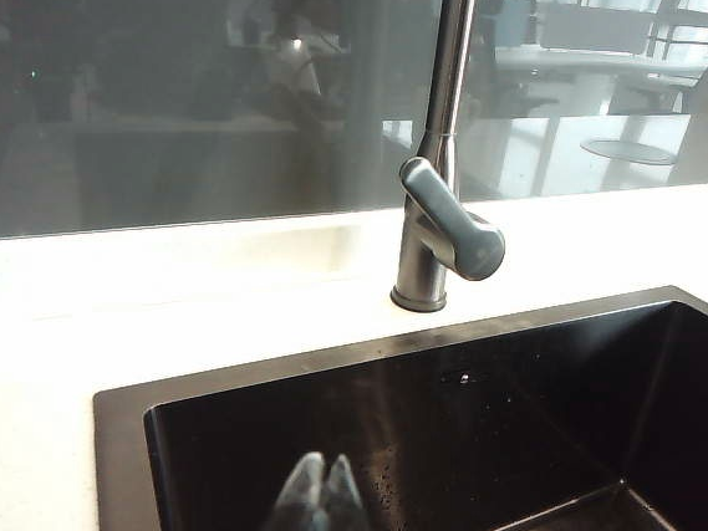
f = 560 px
Query: Along the viewing direction, how far away is the spot at pixel (207, 287)?
1: 64.0 centimeters 2: 44.9 centimeters
Result: 2
Query: Along the viewing direction, how far away is the spot at pixel (14, 393)?
1: 161.2 centimeters 2: 95.4 centimeters 3: 56.5 centimeters 4: 33.4 centimeters
Result: 4
Query: Along the viewing direction, how far away is the spot at pixel (21, 69)?
1: 52.1 centimeters 2: 17.8 centimeters 3: 36.4 centimeters 4: 25.5 centimeters
Result: 3
Query: Along the viewing direction, how far away is the spot at pixel (663, 184)?
1: 66.2 centimeters 2: 34.5 centimeters 3: 17.9 centimeters 4: 127.1 centimeters
Result: 1
Query: Along the viewing direction, how far away is the spot at pixel (66, 163)?
1: 39.8 centimeters 2: 12.5 centimeters 3: 22.3 centimeters 4: 71.0 centimeters
Result: 1
Query: Along the viewing direction, how far away is the spot at pixel (582, 132)?
1: 81.3 centimeters 2: 57.9 centimeters
Result: 2
Query: Let me know the depth of the spot at pixel (229, 386).
1: 50.0 centimeters 2: 34.8 centimeters
Result: 2
Query: How far apart, point to point, are the spot at pixel (66, 163) and the spot at pixel (21, 69)?
1: 19.2 centimeters 2: 3.7 centimeters 3: 11.1 centimeters 4: 6.4 centimeters
Result: 4
